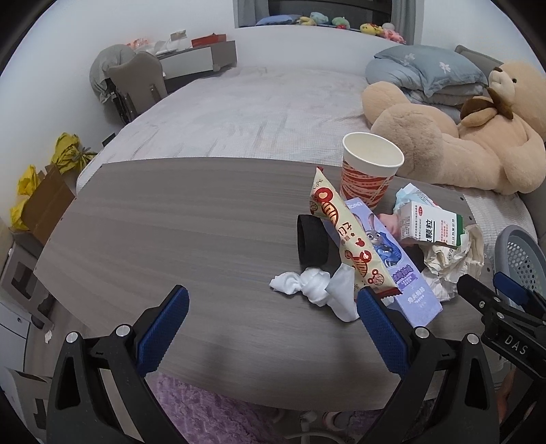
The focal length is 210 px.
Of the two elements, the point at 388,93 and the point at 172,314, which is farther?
the point at 388,93

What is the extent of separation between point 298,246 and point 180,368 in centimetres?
16.6

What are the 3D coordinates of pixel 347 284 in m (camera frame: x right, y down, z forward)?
(0.052, 0.039, 0.136)

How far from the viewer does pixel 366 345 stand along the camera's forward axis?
0.152 m

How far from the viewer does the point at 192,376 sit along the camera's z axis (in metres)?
0.139

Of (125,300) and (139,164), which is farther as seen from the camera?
(139,164)

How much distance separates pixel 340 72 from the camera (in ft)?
4.025

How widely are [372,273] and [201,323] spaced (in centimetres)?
15.2

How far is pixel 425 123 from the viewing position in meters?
0.292

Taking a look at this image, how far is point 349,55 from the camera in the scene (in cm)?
110.1

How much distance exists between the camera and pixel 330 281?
0.136 m

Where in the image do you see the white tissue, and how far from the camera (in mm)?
(314,289), 166 mm

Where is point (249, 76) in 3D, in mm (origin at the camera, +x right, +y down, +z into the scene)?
(-154, -978, 1078)

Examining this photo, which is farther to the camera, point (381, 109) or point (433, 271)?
point (381, 109)

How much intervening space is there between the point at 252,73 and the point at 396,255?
57.00 inches

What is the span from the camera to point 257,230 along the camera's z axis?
0.234 metres

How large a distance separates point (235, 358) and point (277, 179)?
0.742 feet

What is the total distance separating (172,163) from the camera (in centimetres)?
32.6
